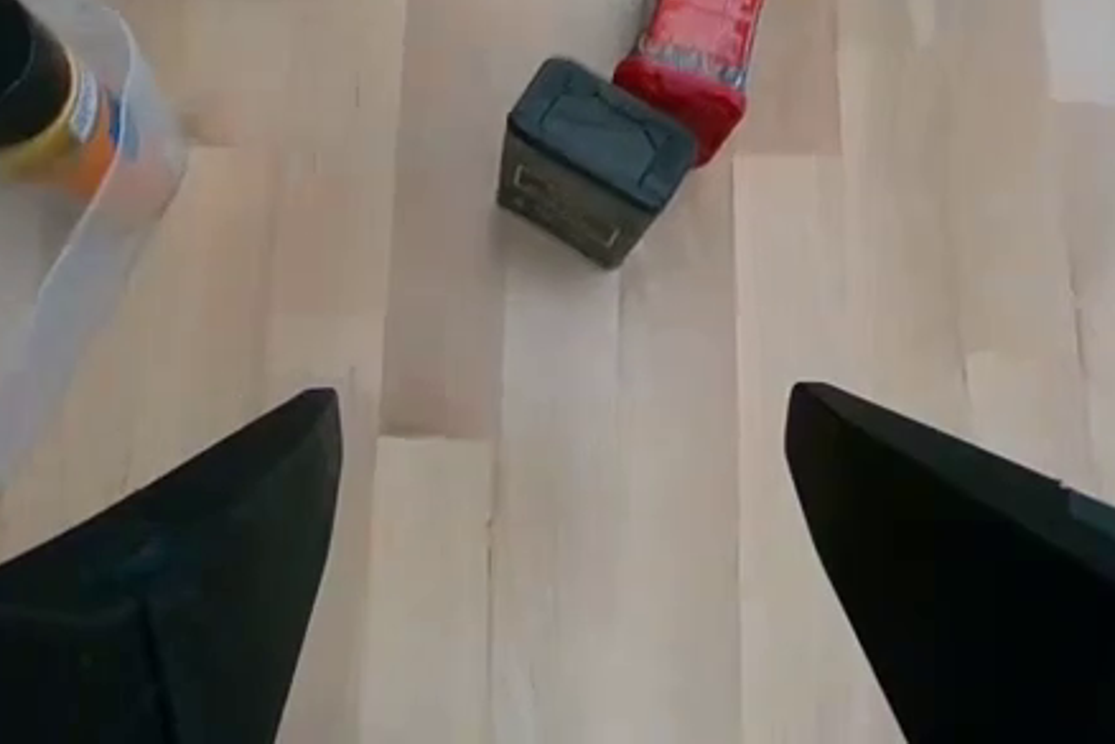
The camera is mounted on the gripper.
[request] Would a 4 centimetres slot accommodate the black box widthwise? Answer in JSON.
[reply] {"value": false}
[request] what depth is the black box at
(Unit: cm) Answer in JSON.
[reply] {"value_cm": 26.2}
